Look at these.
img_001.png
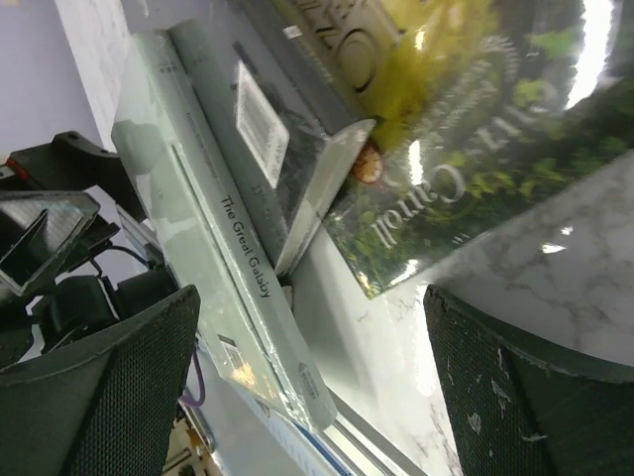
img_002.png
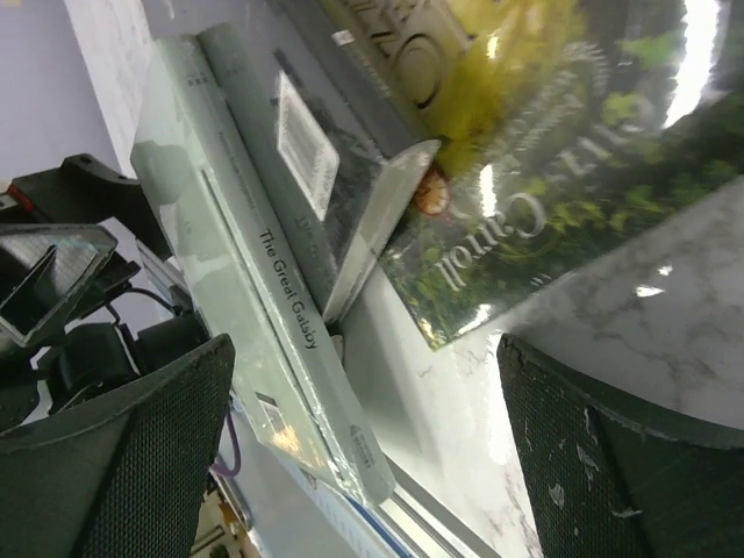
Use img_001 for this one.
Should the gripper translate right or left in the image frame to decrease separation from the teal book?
left
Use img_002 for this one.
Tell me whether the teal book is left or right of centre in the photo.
left
